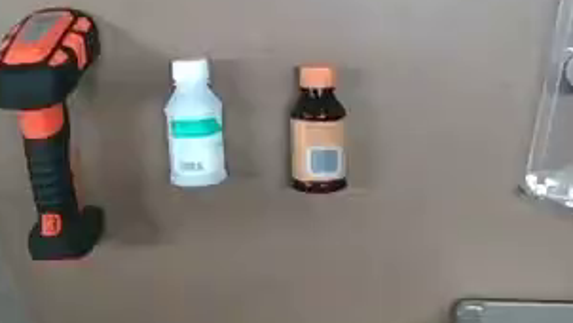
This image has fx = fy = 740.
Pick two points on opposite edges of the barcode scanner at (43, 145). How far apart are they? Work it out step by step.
Real size: about 19.6 cm
Opposite edges: (40, 10), (46, 259)
Size in pixels = sqrt((46 - 40)^2 + (259 - 10)^2) = 249 px
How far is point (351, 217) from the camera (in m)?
0.626
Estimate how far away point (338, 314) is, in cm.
64.4
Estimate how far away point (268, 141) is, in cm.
61.8
